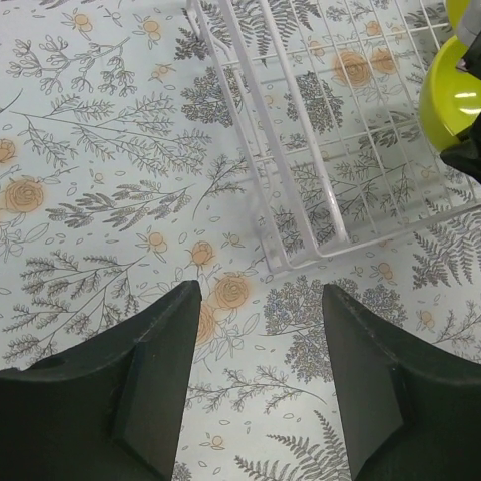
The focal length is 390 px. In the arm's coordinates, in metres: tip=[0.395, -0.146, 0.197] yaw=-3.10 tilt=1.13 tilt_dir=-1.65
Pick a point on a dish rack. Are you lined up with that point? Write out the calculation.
Dish rack: at (322, 77)
Spot straight below the gripper: (207, 315)
Offset right in the image ≈ 0.101 m
Offset up in the image ≈ 0.229 m
Image right, in the arm's axes = (cos(yaw), sin(yaw)) = (cos(-3.10), sin(-3.10)) = (-0.999, -0.042)
Image up, in the arm's axes = (-sin(yaw), cos(yaw)) = (0.042, -0.999)
Move = offset right × image right + offset up × image up = 0.101 × (-0.999, -0.042) + 0.229 × (0.042, -0.999) = (-0.091, -0.233) m
Goal = tip + move = (0.395, -0.146) + (-0.091, -0.233) = (0.304, -0.379) m
Distance to move = √((-0.091)² + (-0.233)²) = 0.250 m
Lined up (within 0.02 m)? 0.250 ≥ 0.02, so no
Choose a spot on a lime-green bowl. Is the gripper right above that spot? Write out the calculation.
Lime-green bowl: at (453, 99)
Spot straight below the gripper: (207, 315)
Offset right in the image ≈ 0.183 m
Offset up in the image ≈ 0.171 m
Image right, in the arm's axes = (cos(yaw), sin(yaw)) = (cos(-3.10), sin(-3.10)) = (-0.999, -0.042)
Image up, in the arm's axes = (-sin(yaw), cos(yaw)) = (0.042, -0.999)
Move = offset right × image right + offset up × image up = 0.183 × (-0.999, -0.042) + 0.171 × (0.042, -0.999) = (-0.176, -0.179) m
Goal = tip + move = (0.395, -0.146) + (-0.176, -0.179) = (0.219, -0.325) m
Distance to move = √((-0.176)² + (-0.179)²) = 0.251 m
Lined up (within 0.02 m)? 0.251 ≥ 0.02, so no
